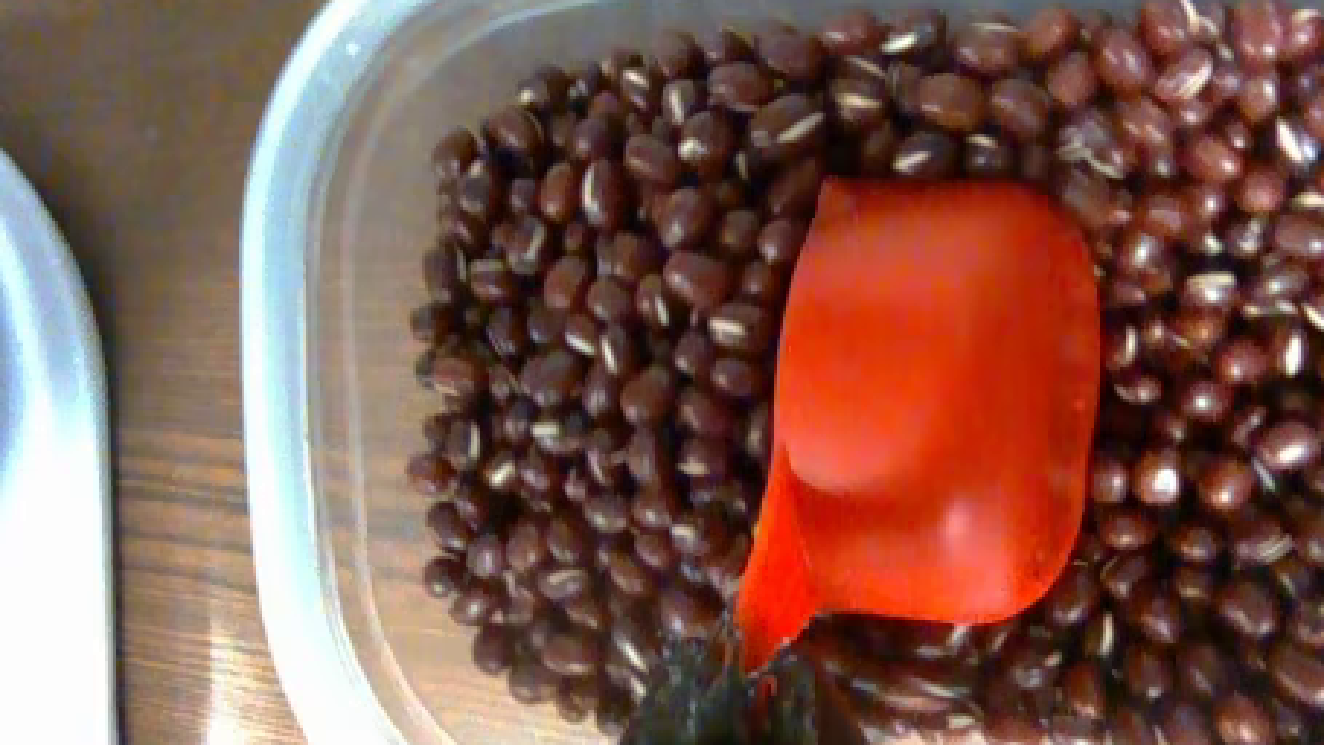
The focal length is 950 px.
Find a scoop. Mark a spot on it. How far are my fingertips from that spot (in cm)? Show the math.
Where the fingertips would meet: pixel (758, 692), depth: about 9.5 cm
Scoop: pixel (938, 321), depth: about 10.1 cm
Forward = object depth - fingertip depth = 10.1 - 9.5 = 0.6 cm
Right of the fingertips: about 1.9 cm
Down from the fingertips: about -3.7 cm
Total distance = sqrt(forward^2 + right^2 + down^2) = sqrt(0.6^2 + 1.9^2 + (-3.7)^2) = 4.2 cm
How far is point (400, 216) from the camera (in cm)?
12.6
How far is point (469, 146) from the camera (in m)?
0.127
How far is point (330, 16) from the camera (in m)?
0.110
